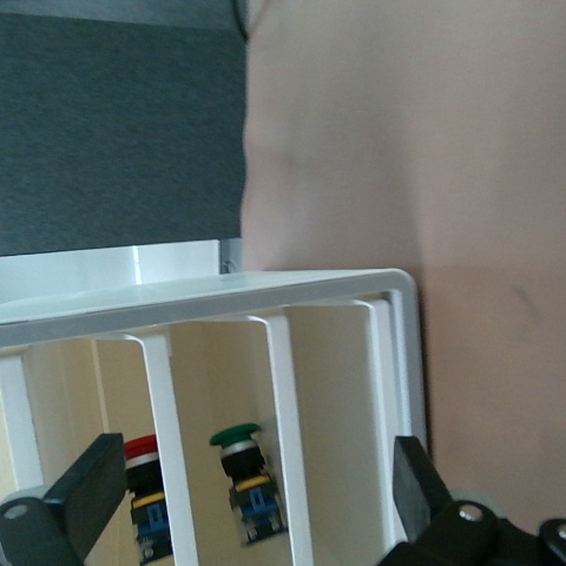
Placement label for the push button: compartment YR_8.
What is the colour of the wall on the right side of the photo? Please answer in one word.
Pink
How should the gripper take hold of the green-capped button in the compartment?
It should grip the body gently below the cap and lift it clear of the dividers.
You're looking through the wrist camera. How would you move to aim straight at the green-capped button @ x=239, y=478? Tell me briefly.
Adjust 0.9 inches left and 3.3 inches down.
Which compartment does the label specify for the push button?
Compartment YR_8
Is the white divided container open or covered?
The container is open, with its compartments exposed.
